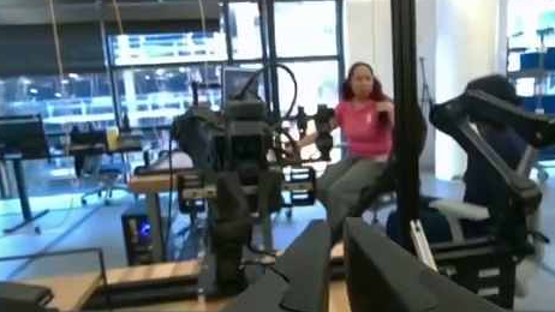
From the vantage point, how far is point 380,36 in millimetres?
4512

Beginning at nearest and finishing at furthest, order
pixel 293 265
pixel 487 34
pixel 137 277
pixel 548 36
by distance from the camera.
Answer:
1. pixel 293 265
2. pixel 137 277
3. pixel 487 34
4. pixel 548 36

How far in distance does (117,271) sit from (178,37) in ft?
11.933

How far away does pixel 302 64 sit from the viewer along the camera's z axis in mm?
4526

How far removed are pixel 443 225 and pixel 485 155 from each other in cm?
90.7

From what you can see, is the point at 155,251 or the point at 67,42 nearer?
the point at 155,251

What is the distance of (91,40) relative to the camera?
4050 millimetres

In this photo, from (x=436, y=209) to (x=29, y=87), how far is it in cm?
408.5

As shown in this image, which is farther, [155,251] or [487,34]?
[487,34]

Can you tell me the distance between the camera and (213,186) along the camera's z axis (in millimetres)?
578

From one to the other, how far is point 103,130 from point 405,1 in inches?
152.17

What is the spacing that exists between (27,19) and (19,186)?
1651 mm

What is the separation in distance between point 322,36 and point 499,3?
1.842 meters

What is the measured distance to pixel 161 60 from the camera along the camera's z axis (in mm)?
4124

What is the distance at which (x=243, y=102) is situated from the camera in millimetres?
591

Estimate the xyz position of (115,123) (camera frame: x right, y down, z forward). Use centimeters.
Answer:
(-167.0, -33.9, 413.3)

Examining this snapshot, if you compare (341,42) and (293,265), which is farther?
(341,42)

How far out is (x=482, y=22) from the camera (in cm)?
377.3

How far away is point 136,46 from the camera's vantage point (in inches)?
161.01

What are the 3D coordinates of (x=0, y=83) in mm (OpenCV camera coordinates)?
(-2747, -719, 4009)

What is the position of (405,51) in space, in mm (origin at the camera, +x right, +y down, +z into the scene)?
(237, -194, 712)

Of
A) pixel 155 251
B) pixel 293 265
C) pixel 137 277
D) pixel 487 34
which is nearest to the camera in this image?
pixel 293 265

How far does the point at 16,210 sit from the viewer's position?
4138 mm
